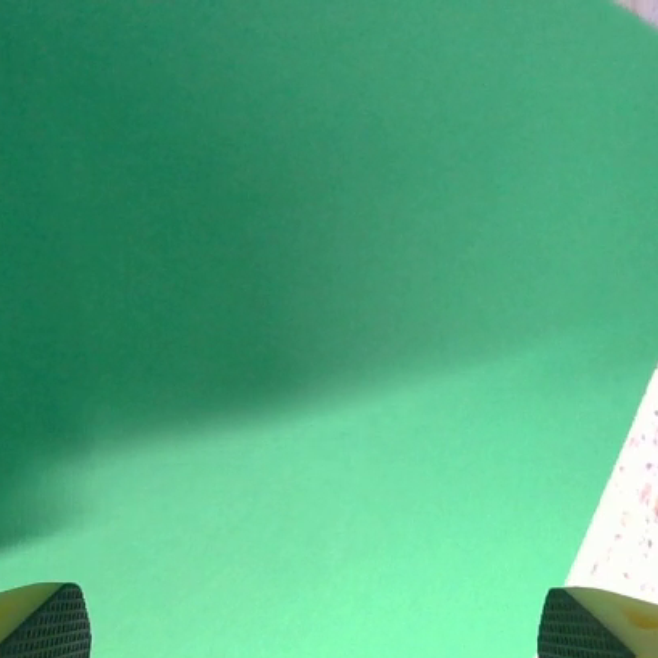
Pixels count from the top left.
Should you shift left or right to be lined up with the green sheet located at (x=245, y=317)?
left
Estimate how much forward motion is left before the fingertips come level with the green sheet. Roughly is fine.
3 centimeters
To center the gripper's aim on the green sheet, which vertical direction in the camera picture?
up
